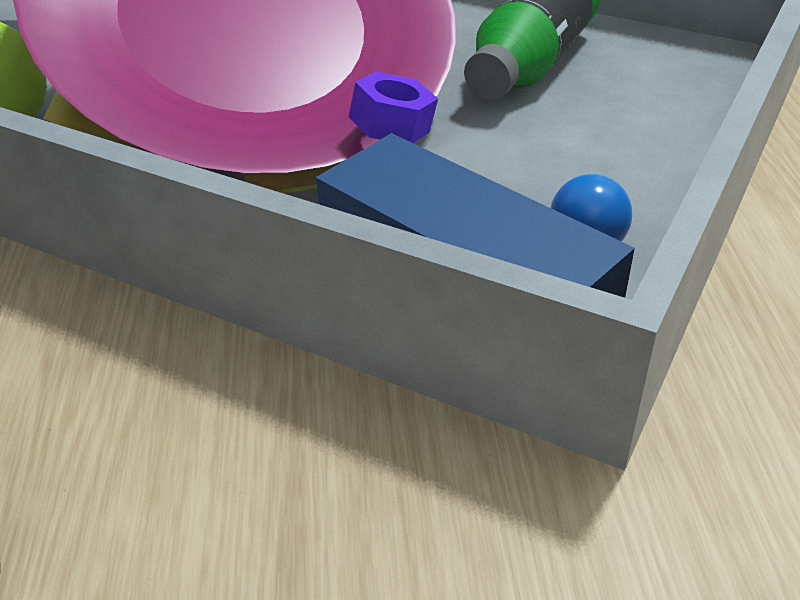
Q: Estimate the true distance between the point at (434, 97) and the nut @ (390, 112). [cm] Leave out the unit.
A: 3.0
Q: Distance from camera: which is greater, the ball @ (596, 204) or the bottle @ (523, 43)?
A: bottle
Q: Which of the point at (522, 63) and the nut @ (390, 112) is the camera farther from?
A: point at (522, 63)
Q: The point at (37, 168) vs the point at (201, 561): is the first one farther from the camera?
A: Yes
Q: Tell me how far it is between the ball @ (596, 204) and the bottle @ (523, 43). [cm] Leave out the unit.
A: 16.1
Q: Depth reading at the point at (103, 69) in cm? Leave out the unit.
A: 48.8
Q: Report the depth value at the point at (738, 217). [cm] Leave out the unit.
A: 48.1
